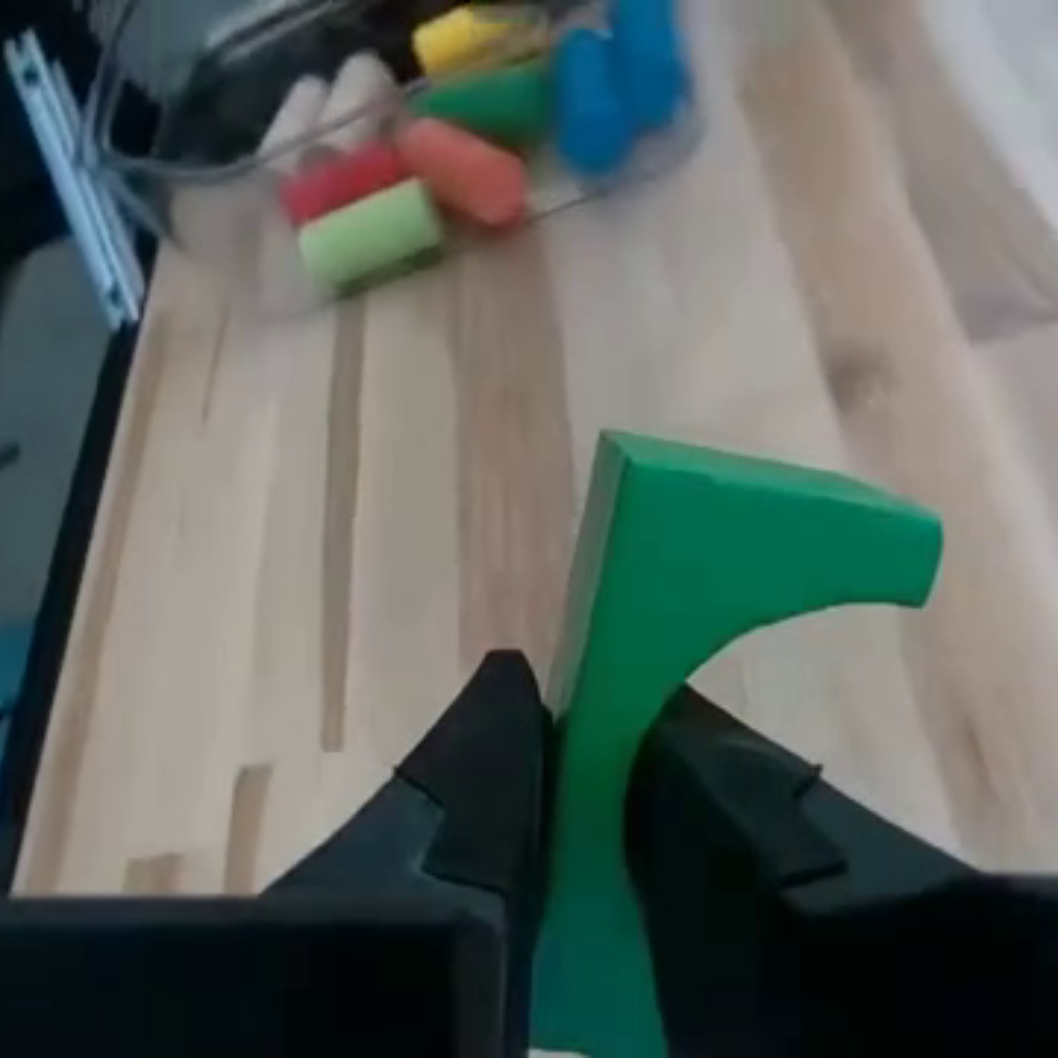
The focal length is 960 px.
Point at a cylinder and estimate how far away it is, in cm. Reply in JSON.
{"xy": [377, 233], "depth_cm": 41.5}
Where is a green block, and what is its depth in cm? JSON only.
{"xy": [730, 542], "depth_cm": 8.4}
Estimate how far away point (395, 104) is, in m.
0.442
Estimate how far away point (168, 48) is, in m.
0.518
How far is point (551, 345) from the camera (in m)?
0.371
